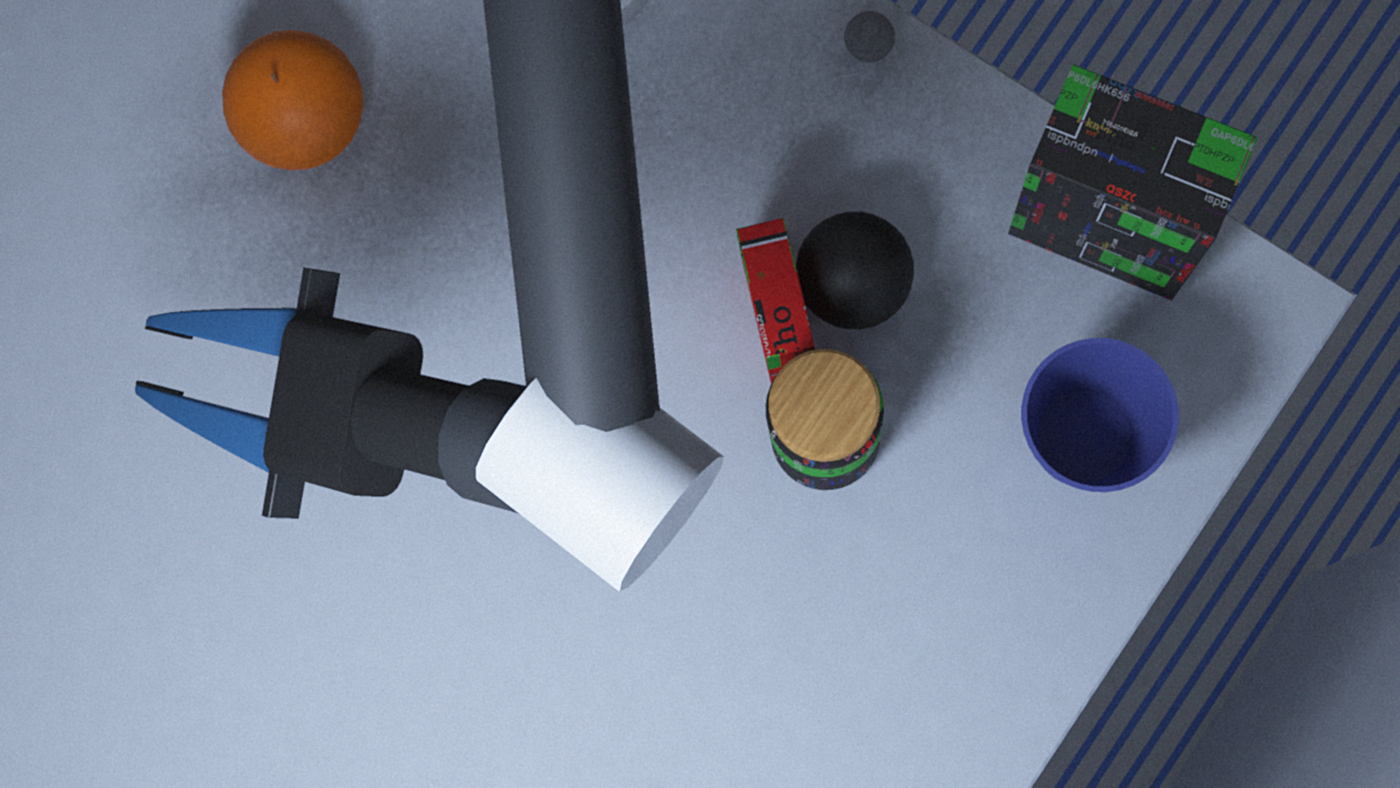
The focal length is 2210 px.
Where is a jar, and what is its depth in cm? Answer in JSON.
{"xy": [825, 419], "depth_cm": 113.8}
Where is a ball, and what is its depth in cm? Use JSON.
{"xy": [855, 270], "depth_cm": 120.7}
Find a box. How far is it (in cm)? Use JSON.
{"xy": [1129, 183], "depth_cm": 111.9}
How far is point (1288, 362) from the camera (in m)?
1.250
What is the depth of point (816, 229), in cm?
122.9
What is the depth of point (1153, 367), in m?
1.174
